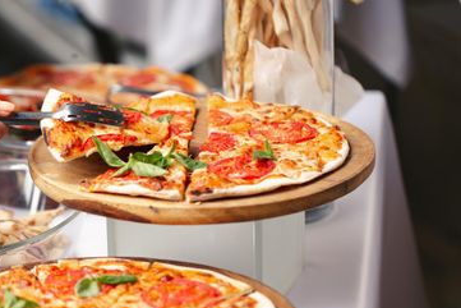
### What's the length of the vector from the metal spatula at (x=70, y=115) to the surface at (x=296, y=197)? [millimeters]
Around 263 mm

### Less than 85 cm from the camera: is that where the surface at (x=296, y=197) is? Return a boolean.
False

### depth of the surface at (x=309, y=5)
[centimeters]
Around 169.4 cm

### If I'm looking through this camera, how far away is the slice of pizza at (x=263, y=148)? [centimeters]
Around 155.5 cm

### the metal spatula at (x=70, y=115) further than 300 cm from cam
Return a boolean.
False

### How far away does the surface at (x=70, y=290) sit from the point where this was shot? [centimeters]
Around 133.7 cm

